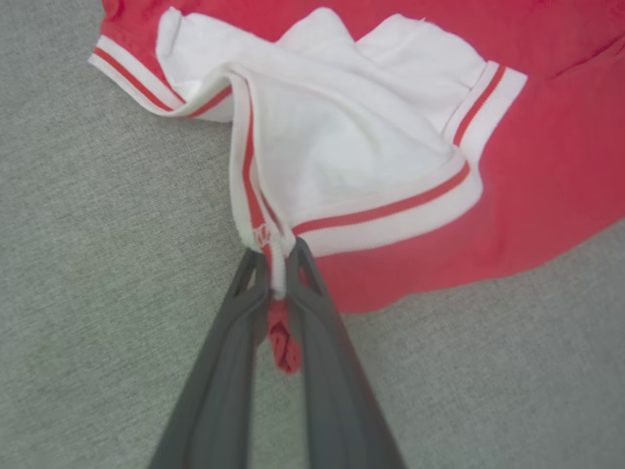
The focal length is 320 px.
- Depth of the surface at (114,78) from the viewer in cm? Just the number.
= 13.3
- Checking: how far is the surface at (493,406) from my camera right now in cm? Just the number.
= 14.8
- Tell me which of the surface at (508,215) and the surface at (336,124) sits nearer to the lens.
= surface at (336,124)
